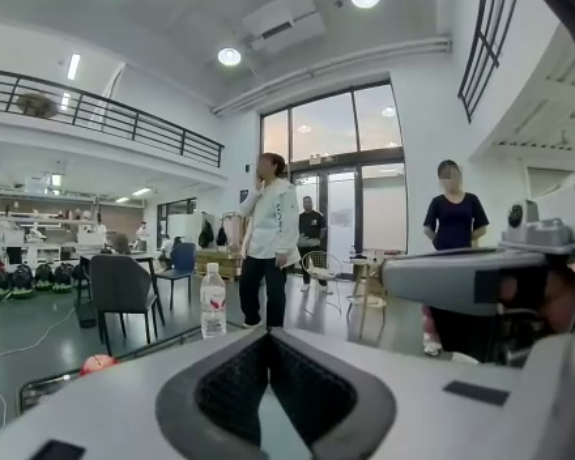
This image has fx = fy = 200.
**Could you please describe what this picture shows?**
A wide-angle view over a light tabletop with dark gripper jaws in front shows three people standing in a bright, high-ceilinged workspace with chairs, large windows and a railed upper level.

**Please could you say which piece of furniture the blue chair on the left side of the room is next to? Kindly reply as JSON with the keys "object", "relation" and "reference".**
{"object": "blue chair", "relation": "next to", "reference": "dark grey chair"}

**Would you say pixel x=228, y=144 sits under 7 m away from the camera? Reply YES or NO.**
YES

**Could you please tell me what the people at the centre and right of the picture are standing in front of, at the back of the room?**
Tall windows and glass doors

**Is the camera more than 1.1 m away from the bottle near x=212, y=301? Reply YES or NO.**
NO

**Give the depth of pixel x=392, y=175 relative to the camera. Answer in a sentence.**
Pixel x=392, y=175 sits 3.76 m from the camera.

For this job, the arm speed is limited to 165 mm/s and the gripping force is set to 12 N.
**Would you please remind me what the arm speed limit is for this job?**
The arm speed limit is 165 mm/s.

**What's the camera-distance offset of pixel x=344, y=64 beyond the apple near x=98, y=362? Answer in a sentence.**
The extra depth of pixel x=344, y=64 over the apple near x=98, y=362 is 3.41 m.

